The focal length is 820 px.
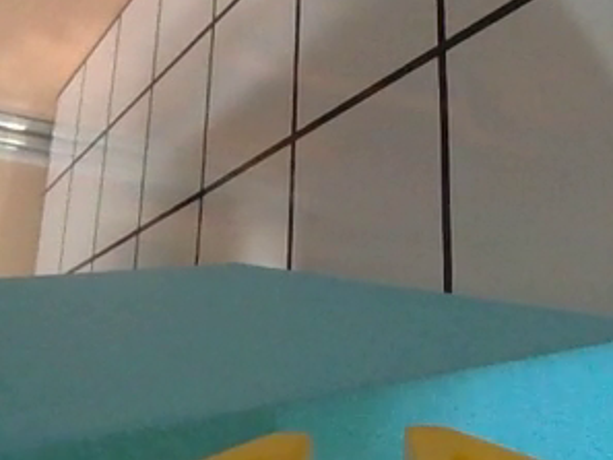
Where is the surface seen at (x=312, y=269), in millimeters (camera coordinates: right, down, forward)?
(3, 15, 314)

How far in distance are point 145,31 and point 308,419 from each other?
19.86 inches

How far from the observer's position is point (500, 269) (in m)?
0.223

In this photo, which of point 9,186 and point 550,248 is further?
point 9,186

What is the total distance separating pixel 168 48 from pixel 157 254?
13.9 cm

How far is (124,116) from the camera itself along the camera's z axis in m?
0.587

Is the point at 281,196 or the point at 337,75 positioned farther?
the point at 281,196

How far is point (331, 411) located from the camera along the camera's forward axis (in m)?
0.111

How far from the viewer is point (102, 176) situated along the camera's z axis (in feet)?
2.004

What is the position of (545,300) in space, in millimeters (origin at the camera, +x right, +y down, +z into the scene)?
(61, 18, 207)

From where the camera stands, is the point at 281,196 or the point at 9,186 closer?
the point at 281,196

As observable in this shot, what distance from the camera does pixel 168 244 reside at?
46.4 cm

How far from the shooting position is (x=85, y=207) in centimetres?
63.9

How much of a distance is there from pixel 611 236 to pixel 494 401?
86 mm

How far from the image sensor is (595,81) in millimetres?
201

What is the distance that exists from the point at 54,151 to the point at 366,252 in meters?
0.575

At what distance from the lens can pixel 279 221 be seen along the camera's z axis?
0.346 metres

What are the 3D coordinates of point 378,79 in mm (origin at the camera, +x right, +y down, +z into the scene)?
(26, -55, 292)

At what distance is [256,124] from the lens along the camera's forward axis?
0.380 m

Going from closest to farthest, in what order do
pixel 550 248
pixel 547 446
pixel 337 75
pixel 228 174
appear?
1. pixel 547 446
2. pixel 550 248
3. pixel 337 75
4. pixel 228 174

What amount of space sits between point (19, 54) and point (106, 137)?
167 mm

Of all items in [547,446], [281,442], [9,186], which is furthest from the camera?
[9,186]

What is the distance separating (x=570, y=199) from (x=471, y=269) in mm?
40
